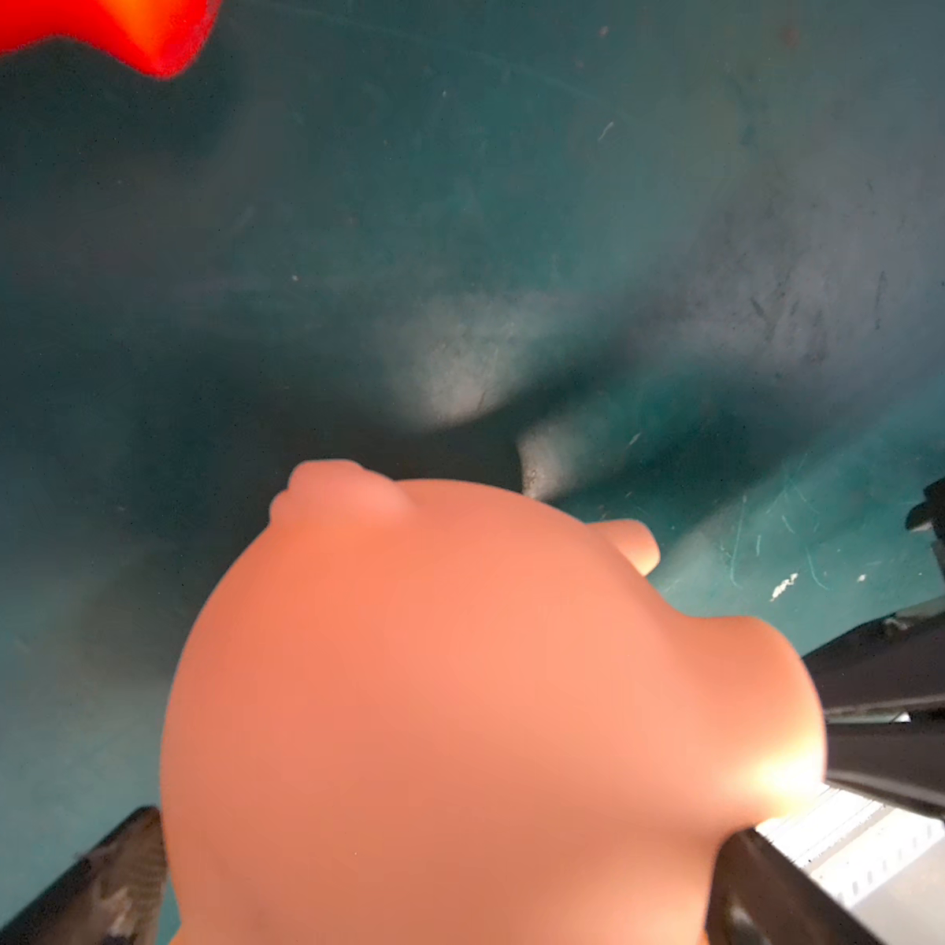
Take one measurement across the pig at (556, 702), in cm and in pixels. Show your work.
Physical size ≈ 10.8 cm
Endpoints: (168, 702), (818, 702)
Size in pixels = 818 - 168 = 650 px
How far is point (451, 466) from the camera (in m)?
0.147
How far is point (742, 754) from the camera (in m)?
0.082
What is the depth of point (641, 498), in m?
0.170
